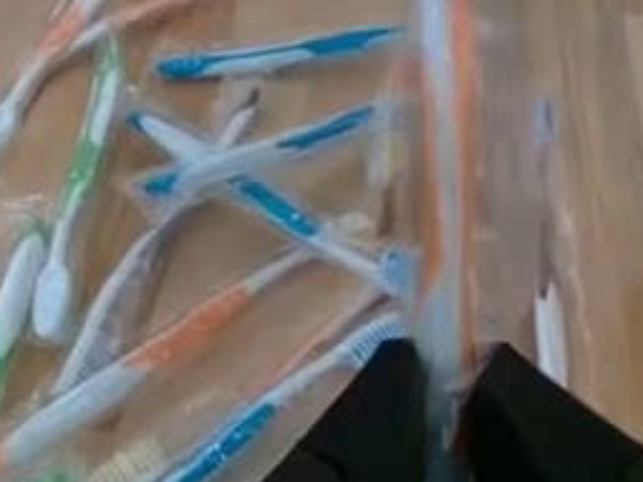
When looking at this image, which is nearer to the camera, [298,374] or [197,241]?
[298,374]

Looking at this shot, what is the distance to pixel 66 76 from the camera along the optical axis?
42.7 cm

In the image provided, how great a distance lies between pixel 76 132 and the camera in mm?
401

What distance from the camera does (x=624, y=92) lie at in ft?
1.417

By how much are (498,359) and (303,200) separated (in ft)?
0.900

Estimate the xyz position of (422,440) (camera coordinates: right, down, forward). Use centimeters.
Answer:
(1.0, 1.9, 7.8)

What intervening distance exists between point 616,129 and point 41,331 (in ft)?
0.951

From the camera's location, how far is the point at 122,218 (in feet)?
1.199

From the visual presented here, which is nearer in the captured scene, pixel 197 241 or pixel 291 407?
pixel 291 407

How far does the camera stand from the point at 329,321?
1.080 feet

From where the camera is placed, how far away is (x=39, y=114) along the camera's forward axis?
408 millimetres

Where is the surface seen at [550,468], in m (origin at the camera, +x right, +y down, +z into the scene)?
(0.020, 0.020, 0.070)

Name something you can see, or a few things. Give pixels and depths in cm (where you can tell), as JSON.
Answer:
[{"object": "wrapped toothbrush", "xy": [442, 132]}, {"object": "scattered wrapped plastic toothbrushes", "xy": [16, 296], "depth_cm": 33.1}]

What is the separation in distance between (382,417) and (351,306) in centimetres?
25.1

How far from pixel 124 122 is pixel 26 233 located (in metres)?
0.076

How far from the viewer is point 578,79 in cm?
43.7

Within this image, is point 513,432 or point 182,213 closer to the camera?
point 513,432

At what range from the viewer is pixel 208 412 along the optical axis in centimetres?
30.5
